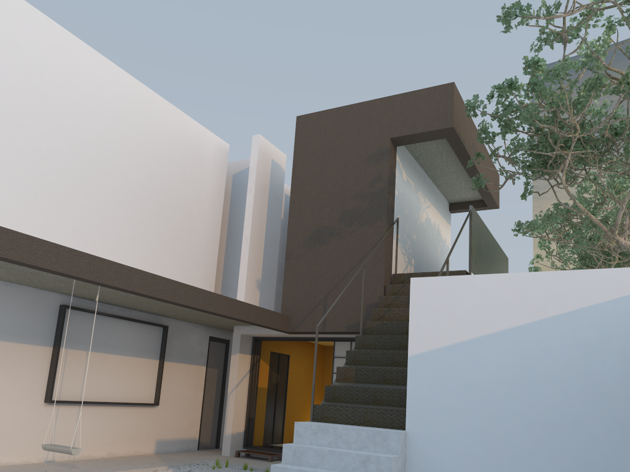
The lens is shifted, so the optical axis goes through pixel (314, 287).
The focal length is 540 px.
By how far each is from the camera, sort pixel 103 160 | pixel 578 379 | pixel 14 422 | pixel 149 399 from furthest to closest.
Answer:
pixel 149 399
pixel 103 160
pixel 14 422
pixel 578 379

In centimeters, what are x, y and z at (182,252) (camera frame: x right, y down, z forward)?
(-229, -61, 939)

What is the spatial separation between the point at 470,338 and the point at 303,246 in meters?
4.21

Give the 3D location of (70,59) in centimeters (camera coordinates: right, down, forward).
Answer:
(-340, -317, 755)

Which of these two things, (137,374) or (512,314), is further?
(137,374)

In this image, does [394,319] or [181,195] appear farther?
[181,195]

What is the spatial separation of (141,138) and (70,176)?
156cm

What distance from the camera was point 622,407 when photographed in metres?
4.41

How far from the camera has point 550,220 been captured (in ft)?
25.0

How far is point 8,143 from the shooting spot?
6.73m

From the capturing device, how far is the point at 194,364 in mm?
9557

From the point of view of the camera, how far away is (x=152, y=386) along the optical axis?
8.64 meters

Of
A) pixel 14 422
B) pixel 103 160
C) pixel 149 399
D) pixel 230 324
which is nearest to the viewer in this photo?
pixel 14 422

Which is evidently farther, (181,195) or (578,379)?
(181,195)

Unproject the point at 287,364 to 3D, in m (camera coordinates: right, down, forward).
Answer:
(-0.55, 1.53, 10.74)

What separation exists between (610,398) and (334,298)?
446cm

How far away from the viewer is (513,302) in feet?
16.4

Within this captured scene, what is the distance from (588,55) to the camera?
608 cm

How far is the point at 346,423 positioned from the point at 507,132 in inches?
170

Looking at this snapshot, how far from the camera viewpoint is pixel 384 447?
16.8 feet

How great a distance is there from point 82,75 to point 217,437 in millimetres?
6447

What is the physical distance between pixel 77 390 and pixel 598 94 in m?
7.32

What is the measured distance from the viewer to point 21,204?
270 inches
